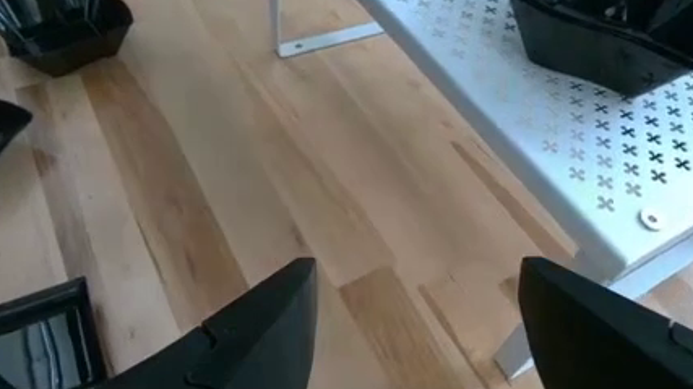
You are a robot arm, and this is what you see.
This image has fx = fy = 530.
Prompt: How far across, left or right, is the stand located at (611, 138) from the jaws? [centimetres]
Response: Right 8.8 centimetres

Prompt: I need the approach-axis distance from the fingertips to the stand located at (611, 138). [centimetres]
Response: 11.9 centimetres

